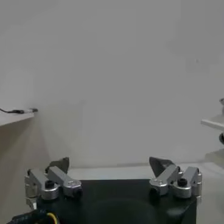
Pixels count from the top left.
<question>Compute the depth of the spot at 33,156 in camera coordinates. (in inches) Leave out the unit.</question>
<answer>27.6</answer>
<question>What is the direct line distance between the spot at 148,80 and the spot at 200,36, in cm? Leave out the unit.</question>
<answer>20.0</answer>
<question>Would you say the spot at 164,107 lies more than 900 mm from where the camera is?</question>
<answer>No.</answer>
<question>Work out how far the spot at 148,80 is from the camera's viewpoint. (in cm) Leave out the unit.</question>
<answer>65.6</answer>
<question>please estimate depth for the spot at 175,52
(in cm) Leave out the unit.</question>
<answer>64.0</answer>
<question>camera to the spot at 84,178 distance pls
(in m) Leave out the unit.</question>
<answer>0.603</answer>
